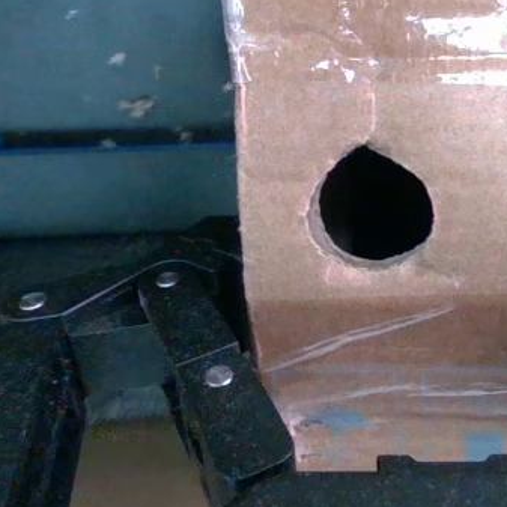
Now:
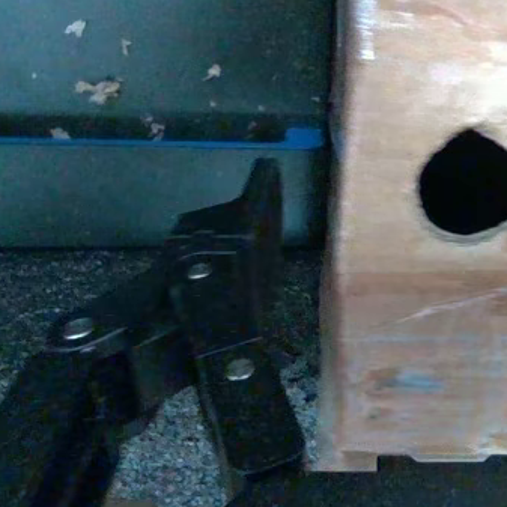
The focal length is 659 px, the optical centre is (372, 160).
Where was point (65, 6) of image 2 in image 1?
[108, 42]
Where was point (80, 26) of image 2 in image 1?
[120, 57]
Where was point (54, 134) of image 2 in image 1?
[104, 144]
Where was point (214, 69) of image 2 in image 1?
[227, 85]
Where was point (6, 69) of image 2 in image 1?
[64, 94]
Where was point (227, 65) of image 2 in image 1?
hidden
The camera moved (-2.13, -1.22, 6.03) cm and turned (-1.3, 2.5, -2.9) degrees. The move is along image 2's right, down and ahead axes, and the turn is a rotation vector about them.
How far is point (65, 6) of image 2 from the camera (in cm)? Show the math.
Same point in image 1: (108, 42)
Lens distortion: small
Without the rotation = (108, 42) rotated by (1.3, -2.5, 2.9) degrees = (80, 10)
Parallax in x = 80 − 65 = 15 px
Pixels from centre = 80 − 372 = -292 px
Depth = (focal length × move right − pixels from centre × move ahead) / parallax = (659 × (-2.13) − (-292) × 6.03) / 15 = (-1403.67 − (-1760.76)) / 15 = 357.09 / 15 = 23.8 cm
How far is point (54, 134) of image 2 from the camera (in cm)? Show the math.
Same point in image 1: (104, 144)
Lens distortion: small
Without the rotation = (104, 144) rotated by (1.3, -2.5, 2.9) degrees = (71, 114)
Parallax in y = 114 − 134 = -20 px
Pixels from centre = 114 − 160 = -46 px
Depth = (focal length × move down − pixels from centre × move ahead) / parallax = (659 × (-1.22) − (-46) × 6.03) / (-20) = (-803.98 − (-277.38)) / (-20) = -526.6 / (-20) = 26.3 cm
